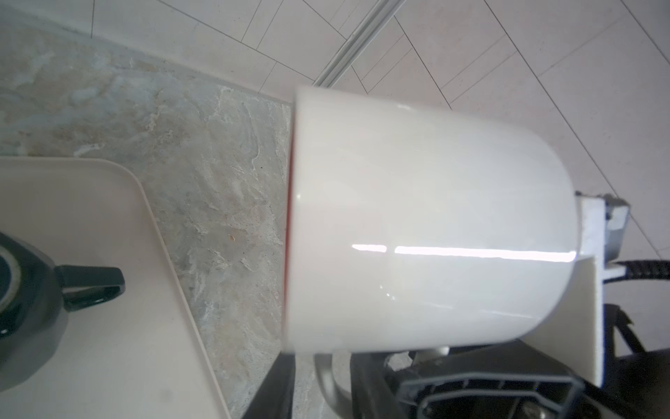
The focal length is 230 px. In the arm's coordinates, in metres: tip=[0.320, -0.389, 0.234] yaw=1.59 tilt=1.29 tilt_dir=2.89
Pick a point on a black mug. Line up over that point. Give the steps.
Black mug: at (61, 290)
Where the gripper would land: (165, 399)
Gap right in the image ≈ -0.099 m
Gap up in the image ≈ 0.040 m
Image right, in the arm's axes = (cos(yaw), sin(yaw)) = (cos(1.59), sin(1.59)) = (-0.019, 1.000)
Image up, in the arm's axes = (-sin(yaw), cos(yaw)) = (-1.000, -0.019)
Move = gap right · image right + gap up · image up = -0.099 · (-0.019, 1.000) + 0.040 · (-1.000, -0.019) = (-0.038, -0.100) m
Goal = tip + move = (0.320, -0.389) + (-0.038, -0.100) = (0.282, -0.489) m
Distance to move = √((-0.038)² + (-0.100)²) = 0.107 m
Lined up already (within 0.02 m)? 0.107 ≥ 0.02, so no
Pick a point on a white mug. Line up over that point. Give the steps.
White mug: at (433, 227)
Where the gripper would land: (165, 399)
Gap right in the image ≈ -0.015 m (measured in the arm's xy plane; from this camera angle, the point appears right of the landing spot)
Gap up in the image ≈ 0.016 m
Image right, in the arm's axes = (cos(yaw), sin(yaw)) = (cos(1.59), sin(1.59)) = (-0.019, 1.000)
Image up, in the arm's axes = (-sin(yaw), cos(yaw)) = (-1.000, -0.019)
Move = gap right · image right + gap up · image up = -0.015 · (-0.019, 1.000) + 0.016 · (-1.000, -0.019) = (-0.016, -0.015) m
Goal = tip + move = (0.320, -0.389) + (-0.016, -0.015) = (0.304, -0.404) m
Distance to move = √((-0.016)² + (-0.015)²) = 0.022 m
Lined up already (within 0.02 m)? 0.022 ≥ 0.02, so no
